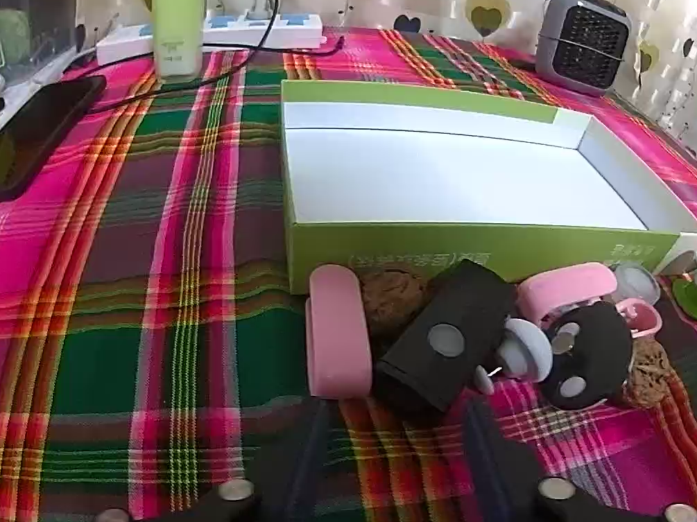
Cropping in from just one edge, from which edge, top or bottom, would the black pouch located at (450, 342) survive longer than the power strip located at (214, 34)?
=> Top.
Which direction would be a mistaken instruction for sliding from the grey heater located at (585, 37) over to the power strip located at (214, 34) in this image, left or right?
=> Right.
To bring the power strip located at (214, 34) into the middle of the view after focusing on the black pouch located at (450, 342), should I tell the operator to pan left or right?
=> Left.
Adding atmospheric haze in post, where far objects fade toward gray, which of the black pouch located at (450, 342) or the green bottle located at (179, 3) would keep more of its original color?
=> The black pouch.
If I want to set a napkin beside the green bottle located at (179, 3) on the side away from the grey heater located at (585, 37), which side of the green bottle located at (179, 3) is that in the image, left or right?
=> Left.
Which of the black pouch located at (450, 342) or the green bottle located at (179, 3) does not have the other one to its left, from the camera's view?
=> The green bottle.
